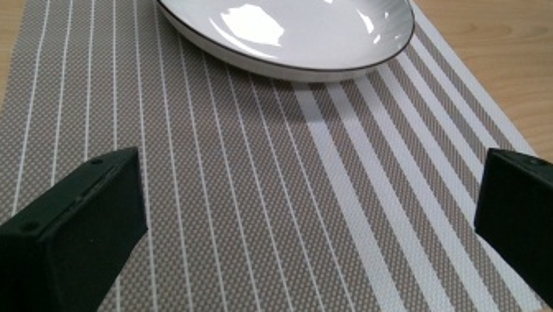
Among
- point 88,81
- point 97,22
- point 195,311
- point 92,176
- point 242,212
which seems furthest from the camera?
point 97,22

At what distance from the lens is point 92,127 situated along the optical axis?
174 millimetres

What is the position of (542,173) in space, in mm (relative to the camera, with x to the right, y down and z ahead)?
(54, 3, 72)

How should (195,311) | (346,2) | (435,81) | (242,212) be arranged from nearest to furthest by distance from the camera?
(195,311) → (242,212) → (435,81) → (346,2)

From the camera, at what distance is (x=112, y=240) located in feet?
0.243

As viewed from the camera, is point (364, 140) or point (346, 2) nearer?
point (364, 140)

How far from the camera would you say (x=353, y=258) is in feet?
0.532

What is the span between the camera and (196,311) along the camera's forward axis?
137 millimetres

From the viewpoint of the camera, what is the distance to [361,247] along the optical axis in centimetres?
16.6

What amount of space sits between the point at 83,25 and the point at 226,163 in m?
0.128

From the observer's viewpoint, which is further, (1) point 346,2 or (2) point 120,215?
(1) point 346,2

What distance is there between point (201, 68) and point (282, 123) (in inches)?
2.37

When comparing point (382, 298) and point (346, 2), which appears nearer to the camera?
point (382, 298)

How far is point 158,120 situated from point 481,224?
15.1 centimetres

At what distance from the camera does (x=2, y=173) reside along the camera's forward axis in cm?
15.2

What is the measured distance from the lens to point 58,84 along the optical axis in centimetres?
18.4

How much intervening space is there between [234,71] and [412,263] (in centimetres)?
14.4

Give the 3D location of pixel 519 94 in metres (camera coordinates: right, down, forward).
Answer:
(0.185, -0.047, 0.267)

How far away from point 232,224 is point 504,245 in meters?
0.107

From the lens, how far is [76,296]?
0.063m

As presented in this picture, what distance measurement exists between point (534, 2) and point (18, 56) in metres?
0.471

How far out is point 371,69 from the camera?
209 millimetres

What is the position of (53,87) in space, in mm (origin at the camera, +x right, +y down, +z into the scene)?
(-115, -35, 182)
